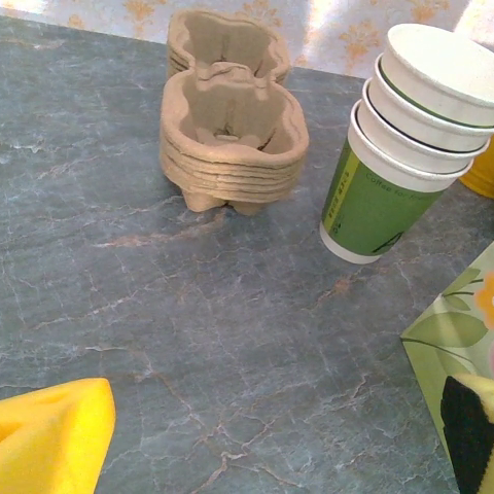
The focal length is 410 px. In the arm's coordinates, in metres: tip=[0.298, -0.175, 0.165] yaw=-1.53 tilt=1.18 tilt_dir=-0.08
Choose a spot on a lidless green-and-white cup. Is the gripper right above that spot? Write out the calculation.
Lidless green-and-white cup: pixel (379, 195)
Spot straight below the gripper: below the picture
Gap right in the picture ≈ 0.092 m
Gap up in the picture ≈ 0.169 m
Picture right, in the arm's axes = (cos(yaw), sin(yaw)) = (cos(-1.53), sin(-1.53)) = (0.041, -0.999)
Picture up, in the arm's axes = (-sin(yaw), cos(yaw)) = (0.999, 0.041)
Move = gap right × picture right + gap up × picture up = 0.092 × (0.041, -0.999) + 0.169 × (0.999, 0.041) = (0.173, -0.085) m
Target = tip + move = (0.298, -0.175) + (0.173, -0.085) = (0.471, -0.260) m
Length of the move = √(0.173² + (-0.085)²) = 0.193 m
Lined up (within 0.02 m)? 0.193 ≥ 0.02, so no
